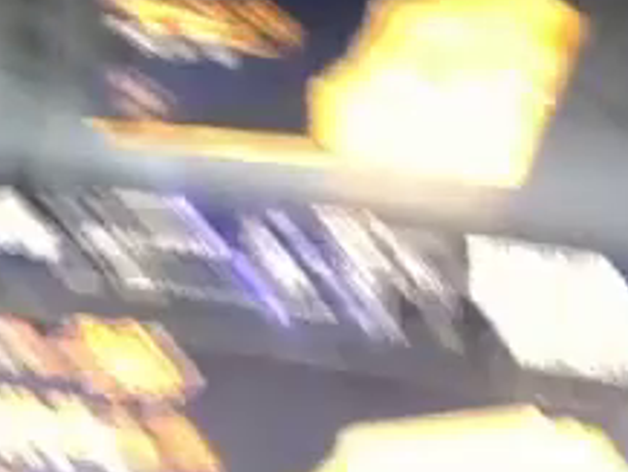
Measured point to point, point (x=345, y=340) and the dark blue box at pixel (x=264, y=366) are 0.022 metres apart.
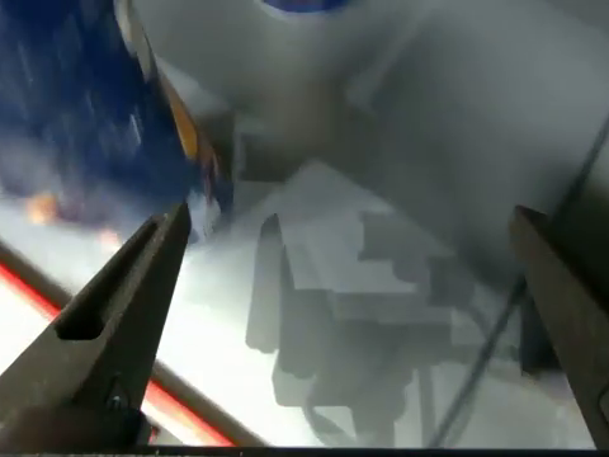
Measured point to point, point (x=80, y=135) and point (x=452, y=277) are 0.172 metres apart.
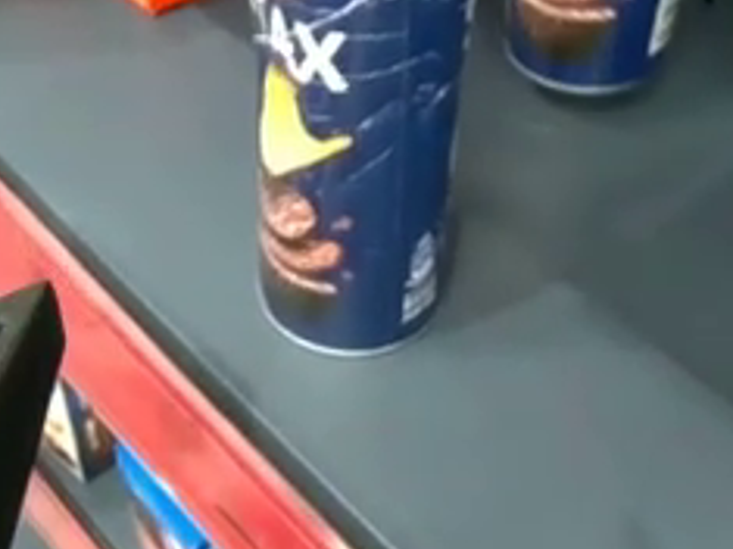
Measured point to point, point (x=559, y=179) and point (x=653, y=475) are 0.137 metres apart.
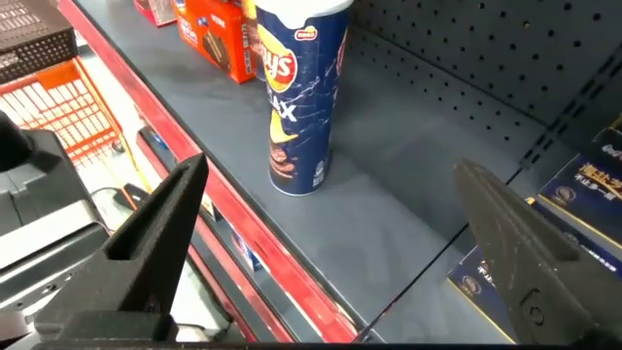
Measured point to point, point (x=538, y=113) and point (x=155, y=235) are 0.441 metres apart.
